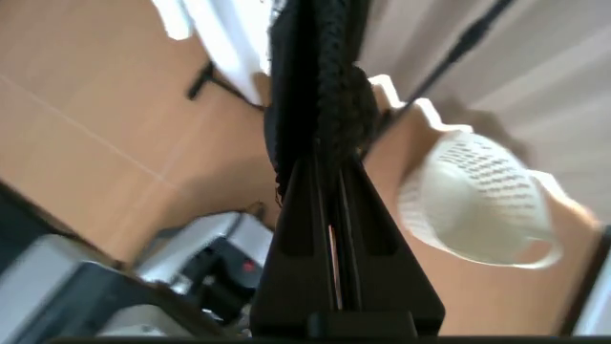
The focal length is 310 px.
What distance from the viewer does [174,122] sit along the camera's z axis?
134.4 cm

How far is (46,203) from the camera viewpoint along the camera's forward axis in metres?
1.27

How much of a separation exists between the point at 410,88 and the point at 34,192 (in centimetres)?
157.7

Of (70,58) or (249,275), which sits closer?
(249,275)

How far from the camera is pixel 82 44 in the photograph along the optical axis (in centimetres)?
138.4

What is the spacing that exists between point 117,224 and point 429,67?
1.33m

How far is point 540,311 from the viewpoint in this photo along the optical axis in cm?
126.5

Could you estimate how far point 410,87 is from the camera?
1228 millimetres

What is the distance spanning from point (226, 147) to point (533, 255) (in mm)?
1154

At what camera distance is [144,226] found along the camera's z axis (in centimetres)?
128.5

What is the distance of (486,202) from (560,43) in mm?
677

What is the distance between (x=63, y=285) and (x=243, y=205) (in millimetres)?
953

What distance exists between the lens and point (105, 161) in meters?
1.32

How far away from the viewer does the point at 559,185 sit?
51.55 inches

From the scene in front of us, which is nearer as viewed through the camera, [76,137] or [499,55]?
[499,55]

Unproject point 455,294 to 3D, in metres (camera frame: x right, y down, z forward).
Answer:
(0.605, 0.477, 1.248)

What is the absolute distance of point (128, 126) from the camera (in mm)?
1342

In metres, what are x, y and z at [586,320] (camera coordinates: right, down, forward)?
(1.049, 0.539, 1.164)

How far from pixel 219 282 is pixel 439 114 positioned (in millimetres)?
1095

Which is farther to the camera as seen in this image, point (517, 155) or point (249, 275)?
point (517, 155)

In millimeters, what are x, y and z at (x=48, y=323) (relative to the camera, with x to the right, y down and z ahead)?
(-269, 155, 327)
